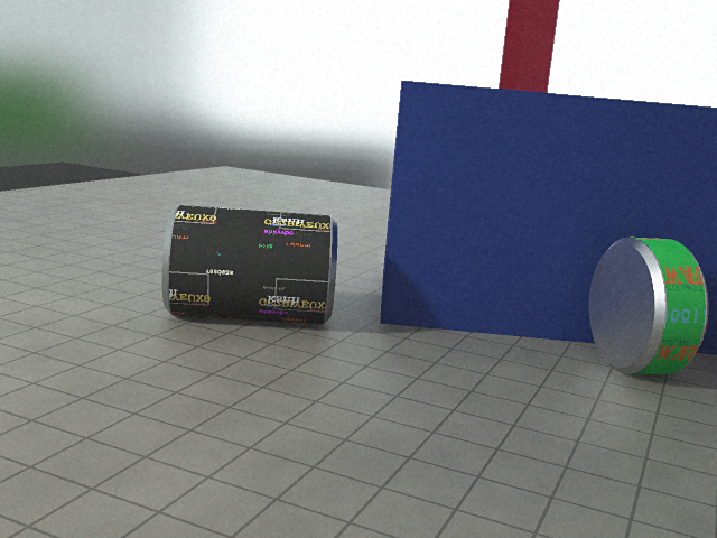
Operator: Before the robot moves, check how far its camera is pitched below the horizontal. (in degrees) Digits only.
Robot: 13
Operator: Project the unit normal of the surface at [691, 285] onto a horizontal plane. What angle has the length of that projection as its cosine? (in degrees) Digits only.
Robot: 33
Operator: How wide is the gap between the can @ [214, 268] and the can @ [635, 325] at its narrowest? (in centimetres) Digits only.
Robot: 17.0
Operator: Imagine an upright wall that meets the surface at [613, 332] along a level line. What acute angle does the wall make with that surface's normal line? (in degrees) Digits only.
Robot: 90
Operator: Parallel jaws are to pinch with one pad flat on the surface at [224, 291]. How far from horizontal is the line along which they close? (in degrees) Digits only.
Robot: 16
